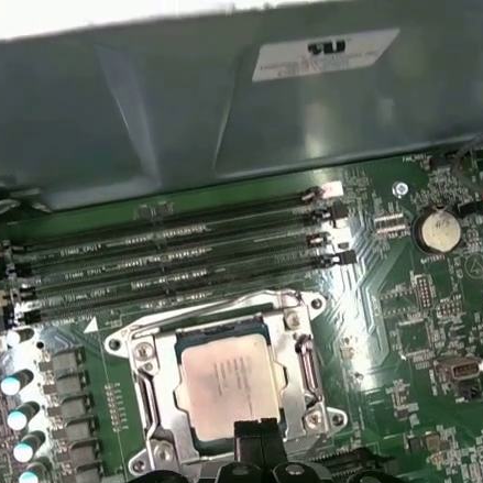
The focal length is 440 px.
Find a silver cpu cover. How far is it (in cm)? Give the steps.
Position in the image: (210, 368)
Edge pixels: (140, 401), (316, 366)
Apparent size = √((316 − 140)² + (401 − 366)²) = 179 px
Real size ≈ 8.1 cm
Depth = focal length × real size / apparent size = 440 × 8.1 / 179 = 19.9 cm
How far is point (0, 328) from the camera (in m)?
0.173
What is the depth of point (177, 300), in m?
0.198
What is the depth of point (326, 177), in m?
0.207
